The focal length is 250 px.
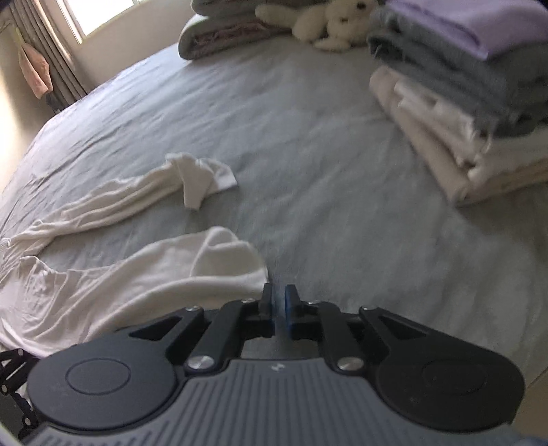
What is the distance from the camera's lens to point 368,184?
214 millimetres

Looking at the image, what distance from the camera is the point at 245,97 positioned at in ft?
1.241

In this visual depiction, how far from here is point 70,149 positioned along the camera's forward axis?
1.864ft

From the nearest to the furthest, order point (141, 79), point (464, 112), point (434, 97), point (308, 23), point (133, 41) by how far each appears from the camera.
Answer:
point (464, 112) < point (434, 97) < point (308, 23) < point (141, 79) < point (133, 41)

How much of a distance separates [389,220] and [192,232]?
0.569ft

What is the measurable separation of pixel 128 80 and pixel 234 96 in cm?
87.6

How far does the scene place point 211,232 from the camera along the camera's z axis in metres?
0.213

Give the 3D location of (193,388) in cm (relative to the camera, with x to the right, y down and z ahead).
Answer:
(-1.9, 3.6, 4.7)

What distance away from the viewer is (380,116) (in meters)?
0.267

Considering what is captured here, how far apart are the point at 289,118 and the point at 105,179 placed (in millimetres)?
315

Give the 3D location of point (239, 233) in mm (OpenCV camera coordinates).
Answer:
(-31, 5, 218)

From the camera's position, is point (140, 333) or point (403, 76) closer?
point (140, 333)

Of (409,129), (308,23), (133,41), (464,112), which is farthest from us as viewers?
(133,41)

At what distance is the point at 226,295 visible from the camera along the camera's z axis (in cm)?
16.3

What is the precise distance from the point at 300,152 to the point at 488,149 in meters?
0.185

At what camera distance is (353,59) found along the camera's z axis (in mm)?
371

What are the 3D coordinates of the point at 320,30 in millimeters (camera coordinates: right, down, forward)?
(100, -439, 436)

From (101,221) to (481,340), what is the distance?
1.325 ft

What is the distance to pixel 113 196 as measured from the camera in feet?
0.926

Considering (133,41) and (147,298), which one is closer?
(147,298)

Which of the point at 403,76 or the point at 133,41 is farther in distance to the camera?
the point at 133,41

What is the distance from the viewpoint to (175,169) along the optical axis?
0.250 meters

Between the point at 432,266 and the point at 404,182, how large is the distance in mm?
84
